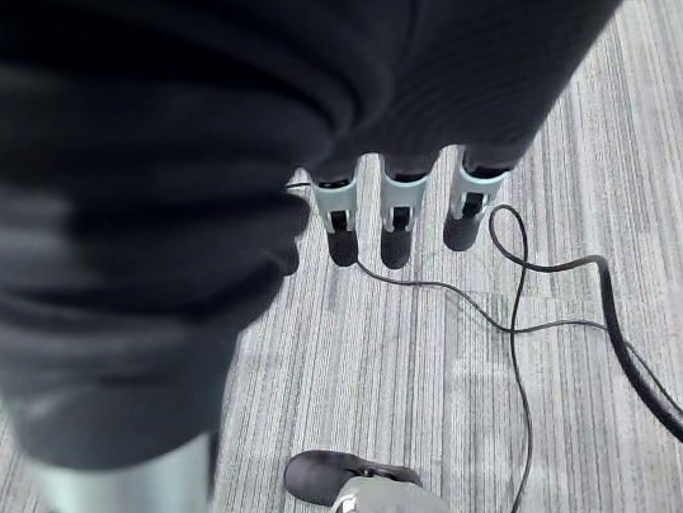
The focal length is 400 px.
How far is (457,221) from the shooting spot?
0.722 ft

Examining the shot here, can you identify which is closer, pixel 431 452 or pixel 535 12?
pixel 535 12

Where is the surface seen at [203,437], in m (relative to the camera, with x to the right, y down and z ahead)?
(-0.028, 0.037, 0.079)

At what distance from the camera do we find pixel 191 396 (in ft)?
0.239

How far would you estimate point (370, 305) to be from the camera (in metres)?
0.682

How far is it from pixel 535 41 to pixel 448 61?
0.016 m

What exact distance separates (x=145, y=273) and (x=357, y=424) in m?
0.593

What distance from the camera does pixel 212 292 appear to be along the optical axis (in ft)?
0.225

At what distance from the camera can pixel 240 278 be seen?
0.072 meters

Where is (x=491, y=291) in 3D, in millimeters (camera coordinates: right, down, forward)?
(259, 61, 686)

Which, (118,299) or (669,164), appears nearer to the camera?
(118,299)

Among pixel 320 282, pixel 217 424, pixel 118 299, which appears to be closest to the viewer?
pixel 118 299

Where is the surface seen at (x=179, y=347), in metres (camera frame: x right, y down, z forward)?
(-0.028, 0.016, 0.067)

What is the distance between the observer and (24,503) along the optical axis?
55.2 centimetres

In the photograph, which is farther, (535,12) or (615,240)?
(615,240)

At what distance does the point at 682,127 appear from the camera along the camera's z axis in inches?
32.48

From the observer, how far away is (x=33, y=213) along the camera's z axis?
0.054 metres

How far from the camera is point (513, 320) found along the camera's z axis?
2.171ft

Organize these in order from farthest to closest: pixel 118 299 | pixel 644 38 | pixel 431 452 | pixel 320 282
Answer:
pixel 644 38 → pixel 320 282 → pixel 431 452 → pixel 118 299

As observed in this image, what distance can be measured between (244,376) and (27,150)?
629mm

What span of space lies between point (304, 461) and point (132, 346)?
524 mm
